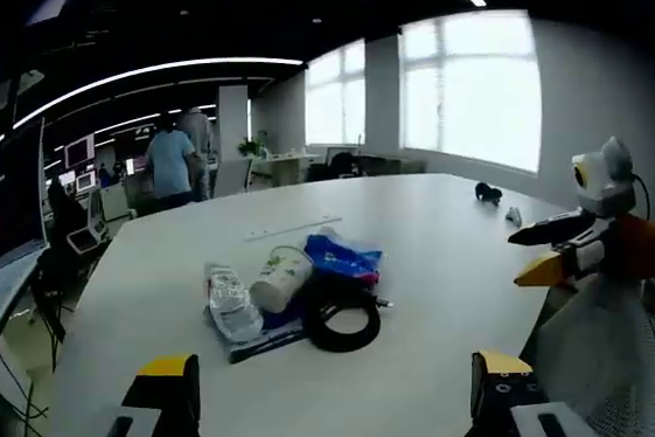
- Can I get the width of the paper cup?
A) 9.8 cm B) 2.9 cm C) 5.4 cm
- C)
- Let me know the depth of the paper cup.
A) 32.8 cm B) 138.3 cm C) 67.3 cm
- A)
